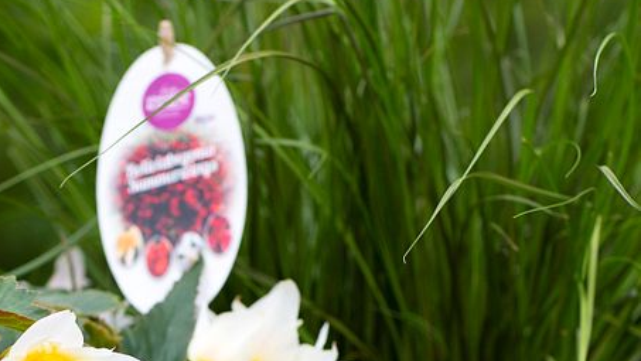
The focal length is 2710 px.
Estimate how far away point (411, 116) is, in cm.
104.2
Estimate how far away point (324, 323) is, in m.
1.066
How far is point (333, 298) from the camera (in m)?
1.093
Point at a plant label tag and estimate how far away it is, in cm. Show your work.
Pixel: (171, 176)
Endpoints: (159, 302), (174, 46)
Span in pixels = √((174 − 159)² + (302 − 46)²) = 256 px
True span ≈ 9.5 cm
Distance from the camera = focal length × true span / span in pixels = 2710 × 9.5 / 256 = 100.6 cm
